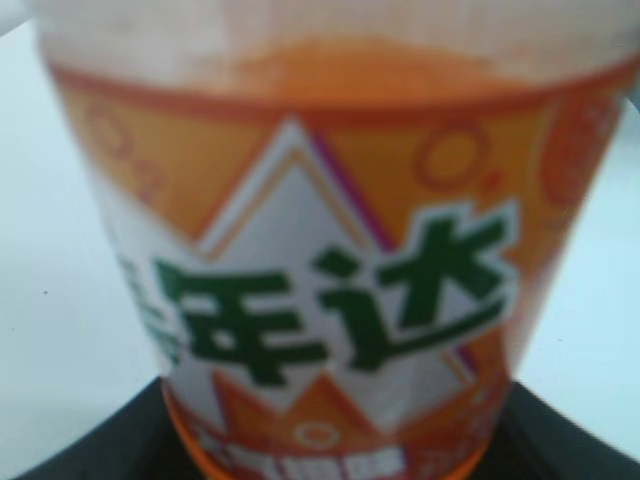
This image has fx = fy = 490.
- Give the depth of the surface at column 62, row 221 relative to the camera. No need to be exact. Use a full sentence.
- The surface at column 62, row 221 sits 25 cm from the camera.
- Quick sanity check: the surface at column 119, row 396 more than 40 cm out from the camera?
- No
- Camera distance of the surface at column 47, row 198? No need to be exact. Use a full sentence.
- The camera sees the surface at column 47, row 198 at a depth of 26 cm.
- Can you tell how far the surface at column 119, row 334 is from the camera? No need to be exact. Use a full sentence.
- The scene depth at the surface at column 119, row 334 is 20 cm.
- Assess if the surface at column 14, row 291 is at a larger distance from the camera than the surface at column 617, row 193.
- No
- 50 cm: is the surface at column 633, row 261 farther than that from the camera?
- No
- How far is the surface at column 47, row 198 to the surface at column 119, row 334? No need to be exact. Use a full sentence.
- The estimated distance from the surface at column 119, row 334 to the surface at column 47, row 198 is 11 cm.
